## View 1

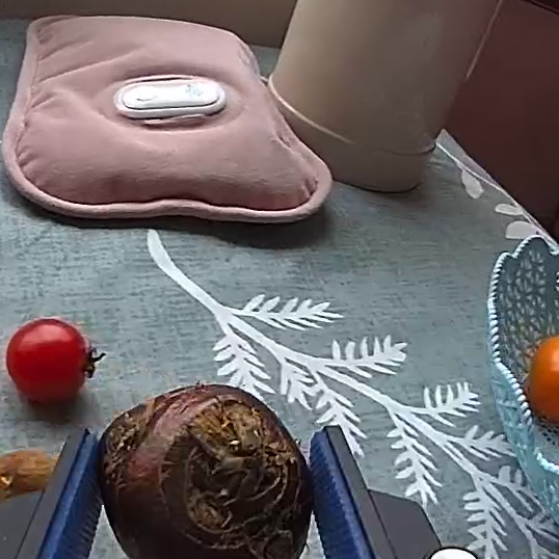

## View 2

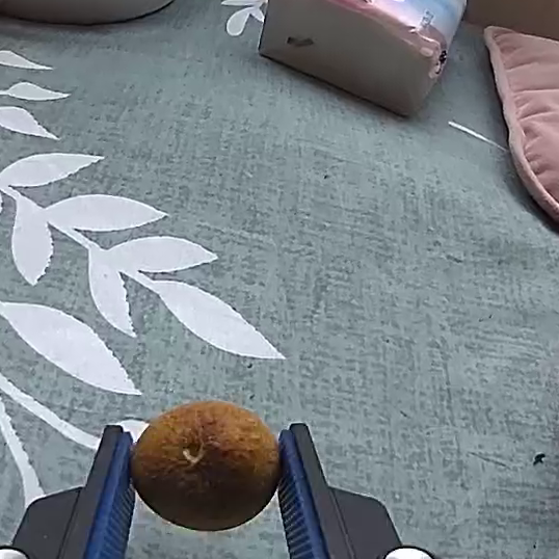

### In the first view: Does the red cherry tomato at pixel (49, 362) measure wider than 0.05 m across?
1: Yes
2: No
2: No

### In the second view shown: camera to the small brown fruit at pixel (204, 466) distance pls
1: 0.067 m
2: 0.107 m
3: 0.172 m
2: 0.107 m

